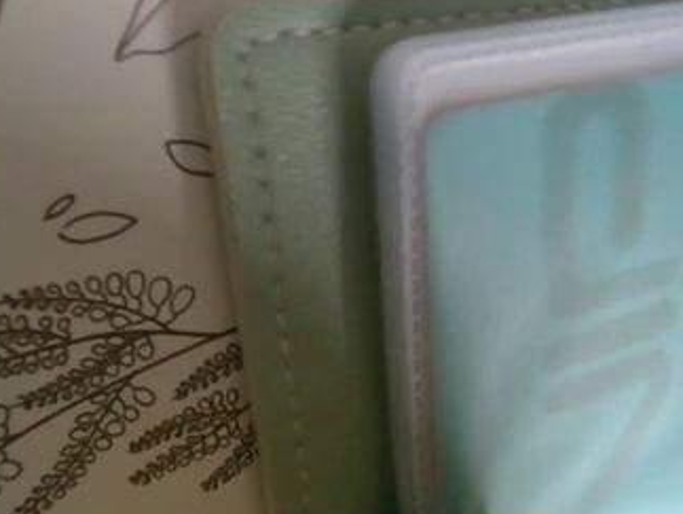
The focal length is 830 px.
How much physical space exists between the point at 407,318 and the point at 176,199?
25mm

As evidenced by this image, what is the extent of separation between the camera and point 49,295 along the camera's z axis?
0.072 meters

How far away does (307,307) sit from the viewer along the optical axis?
8.1 centimetres

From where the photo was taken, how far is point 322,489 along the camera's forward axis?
88 mm

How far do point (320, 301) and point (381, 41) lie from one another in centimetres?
2.5

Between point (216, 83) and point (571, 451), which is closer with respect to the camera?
point (216, 83)

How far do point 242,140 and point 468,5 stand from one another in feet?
0.087

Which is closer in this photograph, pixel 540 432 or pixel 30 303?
pixel 30 303

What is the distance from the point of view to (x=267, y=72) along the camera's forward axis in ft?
0.242

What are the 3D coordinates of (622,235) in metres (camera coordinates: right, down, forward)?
(0.032, -0.002, 0.092)

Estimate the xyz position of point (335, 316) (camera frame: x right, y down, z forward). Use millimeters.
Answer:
(-1, 6, 82)

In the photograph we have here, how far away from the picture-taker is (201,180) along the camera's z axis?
75mm

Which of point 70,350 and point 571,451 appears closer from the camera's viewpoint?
point 70,350

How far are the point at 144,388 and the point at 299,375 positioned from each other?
1.5 cm

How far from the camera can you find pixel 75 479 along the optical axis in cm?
7.7

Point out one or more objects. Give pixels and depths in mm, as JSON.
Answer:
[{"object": "teal credit card", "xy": [624, 331], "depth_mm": 96}]

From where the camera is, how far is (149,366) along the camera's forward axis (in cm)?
7.8

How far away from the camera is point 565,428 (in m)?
0.096
